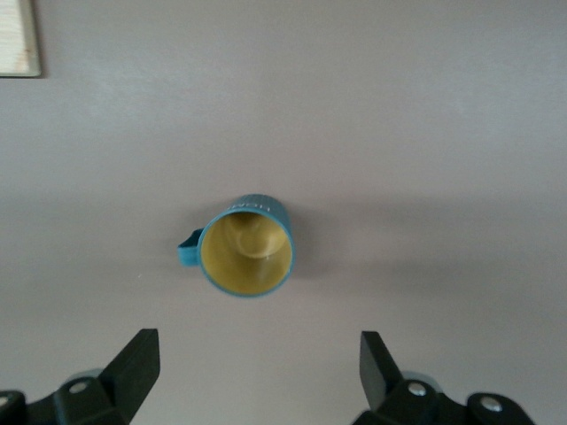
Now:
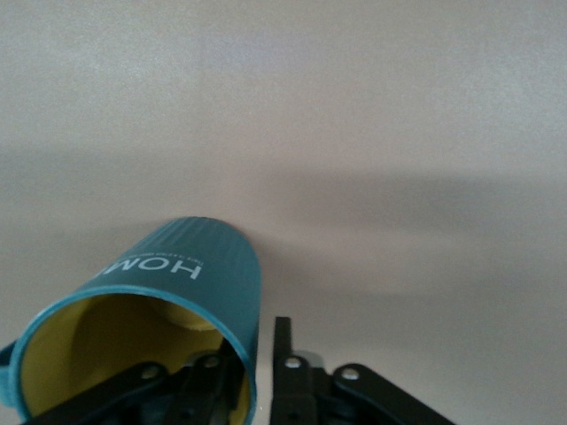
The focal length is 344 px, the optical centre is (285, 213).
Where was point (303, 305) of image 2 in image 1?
[320, 242]
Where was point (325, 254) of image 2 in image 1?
[331, 212]
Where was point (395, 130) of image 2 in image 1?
[362, 144]
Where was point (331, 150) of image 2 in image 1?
[330, 156]
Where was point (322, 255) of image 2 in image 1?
[329, 212]
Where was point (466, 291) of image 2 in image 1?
[409, 228]
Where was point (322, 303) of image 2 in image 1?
[330, 240]
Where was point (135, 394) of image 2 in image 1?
on the gripper
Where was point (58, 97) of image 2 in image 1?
[190, 139]
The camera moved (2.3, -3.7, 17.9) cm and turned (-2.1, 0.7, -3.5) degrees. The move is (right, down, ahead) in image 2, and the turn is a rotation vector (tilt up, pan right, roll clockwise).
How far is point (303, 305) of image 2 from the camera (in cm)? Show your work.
Same point in image 1: (320, 242)
Lens distortion: small
Without the rotation = (320, 242) rotated by (2.1, -0.7, 3.5) degrees = (314, 231)
Disparity in y = 231 - 305 = -74 px
Pixels from centre = 231 - 213 = 18 px
Depth = (focal length * move down - pixels from centre * move ahead) / disparity = (344 * (-3.7) - 18 * 17.9) / (-74) = (-1272.8 - 322.2) / (-74) = -1595 / (-74) = 21.6 cm
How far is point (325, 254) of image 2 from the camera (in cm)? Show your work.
Same point in image 1: (331, 212)
Lens distortion: small
Without the rotation = (331, 212) rotated by (2.1, -0.7, 3.5) degrees = (327, 202)
Disparity in y = 202 - 254 = -52 px
Pixels from centre = 202 - 213 = -11 px
Depth = (focal length * move down - pixels from centre * move ahead) / disparity = (344 * (-3.7) - (-11) * 17.9) / (-52) = (-1272.8 - (-196.9)) / (-52) = -1075.9 / (-52) = 20.7 cm
